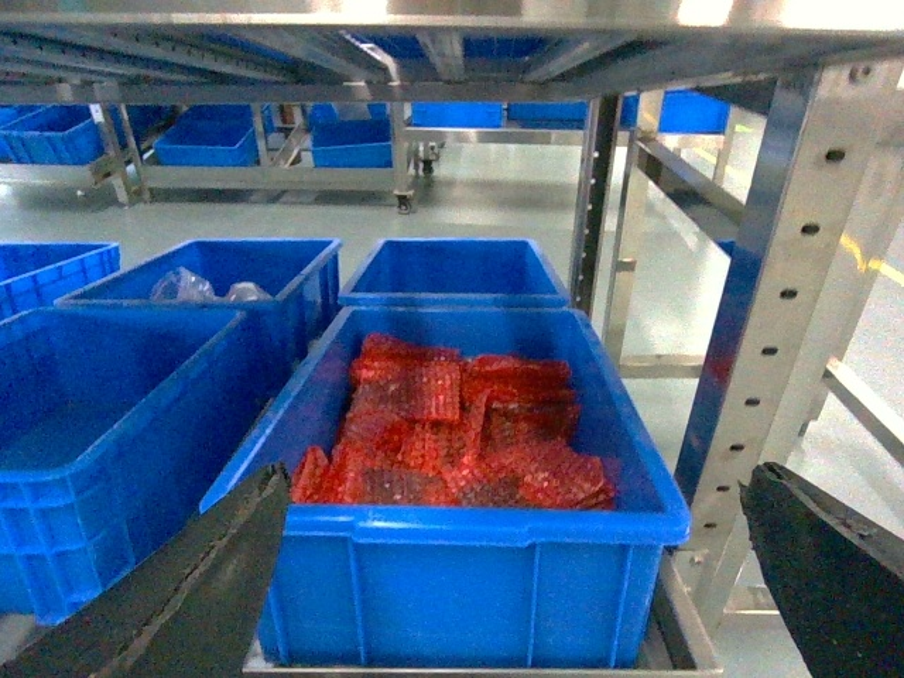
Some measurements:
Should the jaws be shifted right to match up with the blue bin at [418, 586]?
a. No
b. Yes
a
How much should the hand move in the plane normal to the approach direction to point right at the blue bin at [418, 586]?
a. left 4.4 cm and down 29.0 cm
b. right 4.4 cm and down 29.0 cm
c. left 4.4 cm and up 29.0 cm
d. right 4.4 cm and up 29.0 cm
a
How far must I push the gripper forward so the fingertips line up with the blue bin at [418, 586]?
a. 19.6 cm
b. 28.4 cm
a
